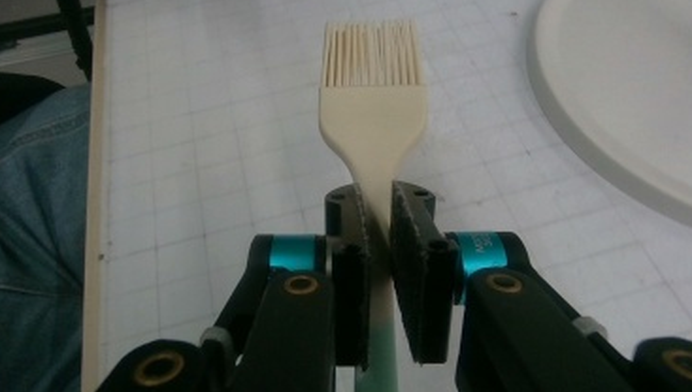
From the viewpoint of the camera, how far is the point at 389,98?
10.3 centimetres

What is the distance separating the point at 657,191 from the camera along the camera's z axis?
0.187m

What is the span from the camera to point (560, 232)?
18.8cm

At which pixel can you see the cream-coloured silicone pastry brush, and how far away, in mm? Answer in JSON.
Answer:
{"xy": [372, 85], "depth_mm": 106}

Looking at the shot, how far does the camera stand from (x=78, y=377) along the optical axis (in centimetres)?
25.6

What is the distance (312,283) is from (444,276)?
23 millimetres

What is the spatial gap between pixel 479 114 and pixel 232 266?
150 millimetres

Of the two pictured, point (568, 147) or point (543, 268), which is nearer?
point (543, 268)

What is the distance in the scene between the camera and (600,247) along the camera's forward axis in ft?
0.604

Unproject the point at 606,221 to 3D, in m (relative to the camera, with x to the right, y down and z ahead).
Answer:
(0.119, 0.012, 0.190)

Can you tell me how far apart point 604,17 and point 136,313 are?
29.5 cm

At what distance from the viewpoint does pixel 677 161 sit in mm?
192

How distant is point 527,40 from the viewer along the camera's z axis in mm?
248

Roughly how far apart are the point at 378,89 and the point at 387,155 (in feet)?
0.060

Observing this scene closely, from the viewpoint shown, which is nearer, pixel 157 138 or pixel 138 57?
pixel 157 138

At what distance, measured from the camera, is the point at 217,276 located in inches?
7.22

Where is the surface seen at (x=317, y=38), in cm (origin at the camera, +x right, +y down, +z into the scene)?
(-1.8, -9.9, 25.8)

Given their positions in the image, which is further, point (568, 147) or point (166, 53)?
point (166, 53)
